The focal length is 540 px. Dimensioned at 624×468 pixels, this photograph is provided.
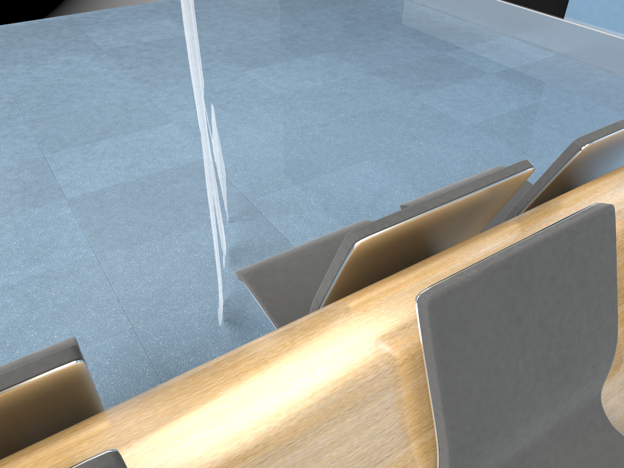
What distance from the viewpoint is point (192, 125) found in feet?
10.6

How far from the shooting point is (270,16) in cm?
495

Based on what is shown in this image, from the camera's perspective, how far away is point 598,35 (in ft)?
12.8

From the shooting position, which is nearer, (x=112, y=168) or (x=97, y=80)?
(x=112, y=168)

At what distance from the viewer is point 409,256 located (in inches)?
47.9

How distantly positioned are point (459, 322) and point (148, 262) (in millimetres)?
1652

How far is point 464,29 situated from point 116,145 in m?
3.19

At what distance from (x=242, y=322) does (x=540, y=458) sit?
3.73 ft

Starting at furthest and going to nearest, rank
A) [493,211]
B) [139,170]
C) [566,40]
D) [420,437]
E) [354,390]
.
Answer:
1. [566,40]
2. [139,170]
3. [493,211]
4. [420,437]
5. [354,390]

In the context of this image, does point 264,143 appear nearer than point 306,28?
Yes

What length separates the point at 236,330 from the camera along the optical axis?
6.44 feet

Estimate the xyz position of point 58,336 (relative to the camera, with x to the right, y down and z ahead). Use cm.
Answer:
(-91, 37, 194)

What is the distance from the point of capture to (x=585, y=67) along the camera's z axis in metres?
4.00

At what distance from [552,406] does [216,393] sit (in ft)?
2.26

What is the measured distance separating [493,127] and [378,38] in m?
1.67

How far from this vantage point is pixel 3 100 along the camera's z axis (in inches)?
138

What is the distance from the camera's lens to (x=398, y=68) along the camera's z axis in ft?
13.0

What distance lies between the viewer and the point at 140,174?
110 inches

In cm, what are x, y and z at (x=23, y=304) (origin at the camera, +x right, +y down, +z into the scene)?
(-110, 27, 206)

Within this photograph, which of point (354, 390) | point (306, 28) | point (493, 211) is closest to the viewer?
point (354, 390)

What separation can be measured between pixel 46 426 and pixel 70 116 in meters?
2.85

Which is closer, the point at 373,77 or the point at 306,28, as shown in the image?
the point at 373,77

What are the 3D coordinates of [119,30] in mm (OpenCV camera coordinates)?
(-1640, -1738, 4608)
